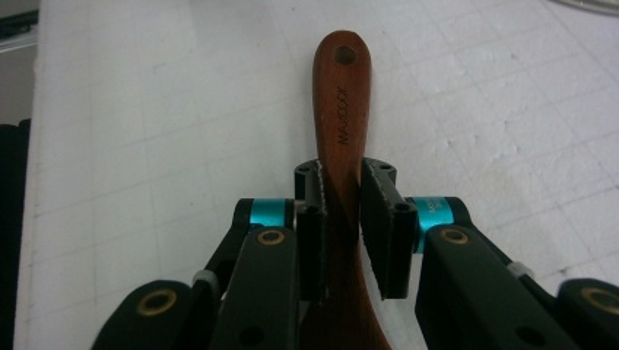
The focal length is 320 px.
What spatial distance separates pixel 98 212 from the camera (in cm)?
12.4

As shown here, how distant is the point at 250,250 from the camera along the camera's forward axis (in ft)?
0.203

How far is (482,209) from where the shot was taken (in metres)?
0.115

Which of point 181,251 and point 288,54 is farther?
point 288,54

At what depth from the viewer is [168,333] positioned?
0.151 ft

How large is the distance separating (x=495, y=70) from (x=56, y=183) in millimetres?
194

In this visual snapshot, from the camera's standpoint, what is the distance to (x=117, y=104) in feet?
0.477

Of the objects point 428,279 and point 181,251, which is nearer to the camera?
point 428,279

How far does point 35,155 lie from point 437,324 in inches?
6.57

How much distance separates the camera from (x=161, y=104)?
144mm

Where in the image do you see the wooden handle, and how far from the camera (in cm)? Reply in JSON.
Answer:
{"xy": [343, 110], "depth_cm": 10.3}

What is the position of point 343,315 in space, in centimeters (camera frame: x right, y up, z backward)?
(0.9, -3.7, -8.3)

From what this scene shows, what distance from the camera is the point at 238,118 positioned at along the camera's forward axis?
138 mm

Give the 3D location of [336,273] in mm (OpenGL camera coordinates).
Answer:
(7, -27, -86)

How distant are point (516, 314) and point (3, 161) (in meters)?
0.321

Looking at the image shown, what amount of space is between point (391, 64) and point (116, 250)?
0.137 m

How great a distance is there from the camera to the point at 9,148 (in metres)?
0.243

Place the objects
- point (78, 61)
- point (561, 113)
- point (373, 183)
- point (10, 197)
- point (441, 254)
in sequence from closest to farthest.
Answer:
point (441, 254), point (373, 183), point (561, 113), point (78, 61), point (10, 197)
